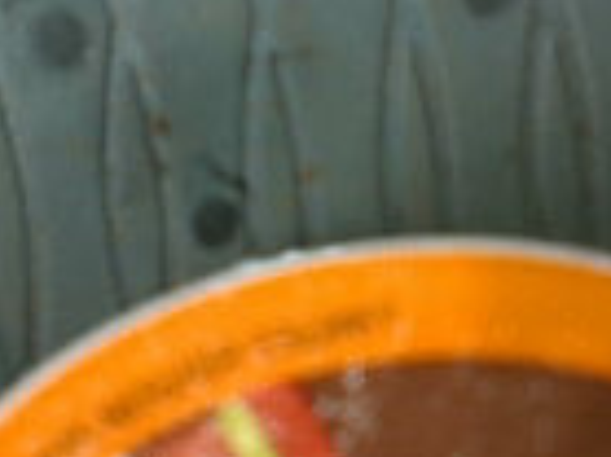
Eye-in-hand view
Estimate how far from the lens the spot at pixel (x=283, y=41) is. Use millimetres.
93 millimetres

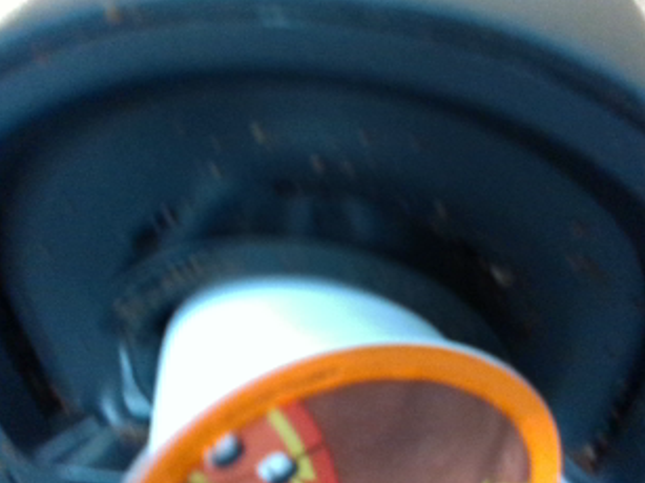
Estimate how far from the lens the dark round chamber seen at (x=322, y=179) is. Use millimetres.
76 millimetres

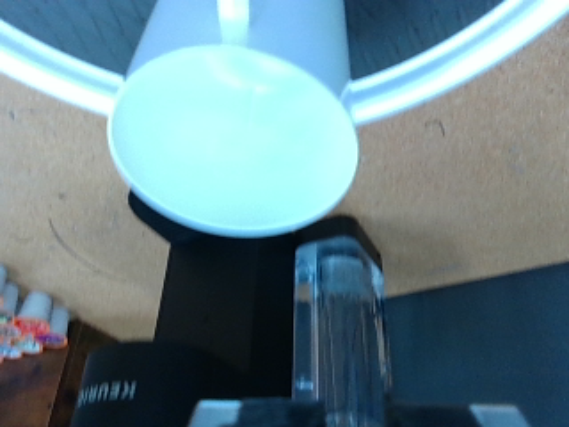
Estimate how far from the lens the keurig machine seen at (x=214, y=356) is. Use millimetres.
443 millimetres

